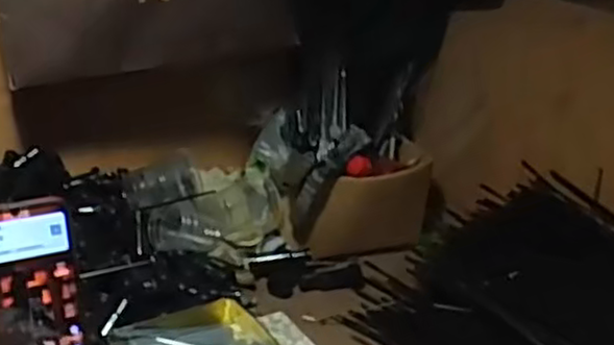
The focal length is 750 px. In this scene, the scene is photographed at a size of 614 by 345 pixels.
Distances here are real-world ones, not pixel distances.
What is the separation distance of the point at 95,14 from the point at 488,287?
44.8 centimetres

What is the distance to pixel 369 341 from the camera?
74.9 cm

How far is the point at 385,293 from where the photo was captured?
0.784 m

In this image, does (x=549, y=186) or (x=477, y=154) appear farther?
(x=477, y=154)

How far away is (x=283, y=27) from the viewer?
2.474 ft

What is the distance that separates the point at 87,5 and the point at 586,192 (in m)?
0.533

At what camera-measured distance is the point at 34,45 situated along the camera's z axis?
645 millimetres

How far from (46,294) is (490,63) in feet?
1.923

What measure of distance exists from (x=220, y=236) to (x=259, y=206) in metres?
0.097

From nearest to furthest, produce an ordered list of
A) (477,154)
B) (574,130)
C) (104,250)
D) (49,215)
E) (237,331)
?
(49,215) → (237,331) → (104,250) → (574,130) → (477,154)

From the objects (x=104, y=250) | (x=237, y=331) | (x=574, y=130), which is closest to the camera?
(x=237, y=331)

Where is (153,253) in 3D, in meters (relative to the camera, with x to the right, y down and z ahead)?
(-0.156, 0.082, 0.749)

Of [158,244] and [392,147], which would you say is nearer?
[158,244]

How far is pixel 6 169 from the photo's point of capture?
725 mm

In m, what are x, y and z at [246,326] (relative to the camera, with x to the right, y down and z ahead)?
(-0.053, 0.131, 0.642)

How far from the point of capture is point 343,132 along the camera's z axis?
82.3 centimetres

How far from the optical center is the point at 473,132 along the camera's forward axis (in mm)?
930

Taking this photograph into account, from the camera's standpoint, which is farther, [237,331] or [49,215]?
[237,331]

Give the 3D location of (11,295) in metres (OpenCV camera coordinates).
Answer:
(-0.207, 0.086, 0.509)

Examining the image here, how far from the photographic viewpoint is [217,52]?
0.732m

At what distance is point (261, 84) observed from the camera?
0.878 m

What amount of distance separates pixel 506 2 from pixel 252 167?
341 millimetres

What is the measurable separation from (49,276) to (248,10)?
35.3 centimetres
